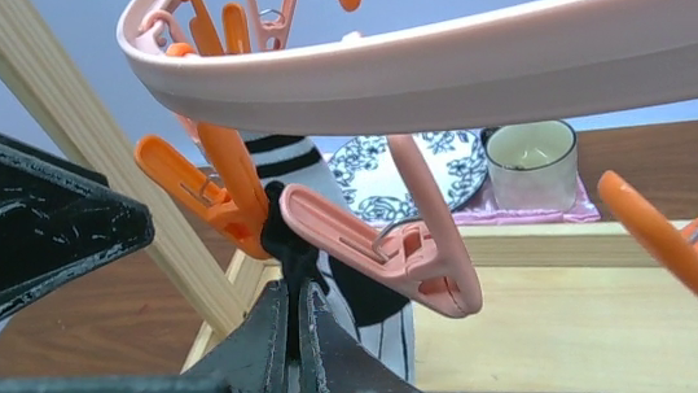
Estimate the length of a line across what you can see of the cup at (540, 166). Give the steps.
Real size: about 8.5 cm
Opposite edges: (488, 166), (576, 166)
Size in pixels = 576 - 488 = 88 px
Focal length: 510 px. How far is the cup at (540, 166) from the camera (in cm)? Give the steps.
Depth = focal length * real size / size in pixels = 510 * 8.5 / 88 = 49.3 cm
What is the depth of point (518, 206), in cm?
54.5
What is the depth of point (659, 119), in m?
0.623
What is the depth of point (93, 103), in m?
0.367
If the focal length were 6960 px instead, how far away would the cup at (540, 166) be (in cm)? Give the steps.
Depth = focal length * real size / size in pixels = 6960 * 8.5 / 88 = 672.3 cm
